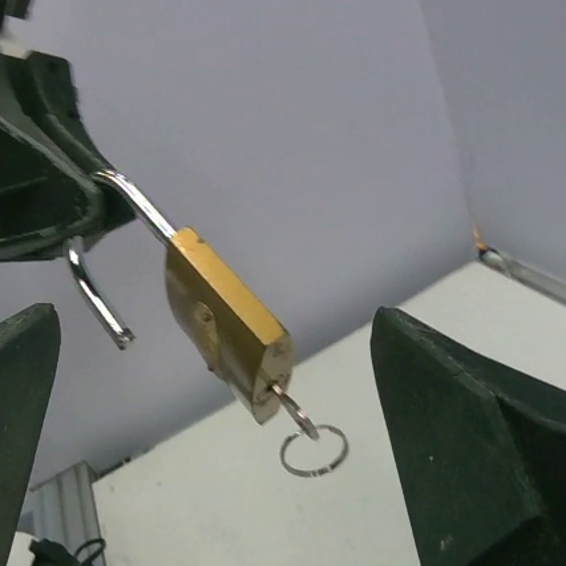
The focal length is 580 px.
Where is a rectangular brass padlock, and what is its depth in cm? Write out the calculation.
Pixel: (239, 336)
Edge pixels: (166, 257), (283, 388)
Span in the image = sqrt((283 - 166)^2 + (388 - 257)^2) = 176 px
Physical span ≈ 5.6 cm
Distance from the camera = focal length * physical span / span in the image = 580 * 5.6 / 176 = 18.5 cm
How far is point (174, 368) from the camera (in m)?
0.89
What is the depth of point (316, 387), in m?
0.85
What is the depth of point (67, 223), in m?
0.22
